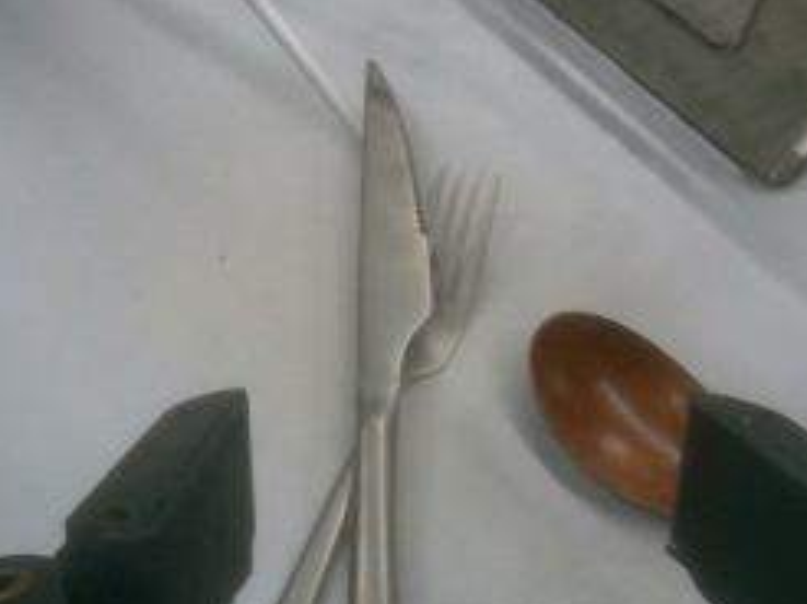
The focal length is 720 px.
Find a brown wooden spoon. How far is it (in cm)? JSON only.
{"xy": [615, 388], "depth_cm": 18.4}
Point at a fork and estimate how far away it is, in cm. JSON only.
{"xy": [454, 244], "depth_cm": 22.6}
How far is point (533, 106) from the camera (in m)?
0.252
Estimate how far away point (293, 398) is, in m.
0.205
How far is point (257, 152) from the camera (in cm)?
24.4
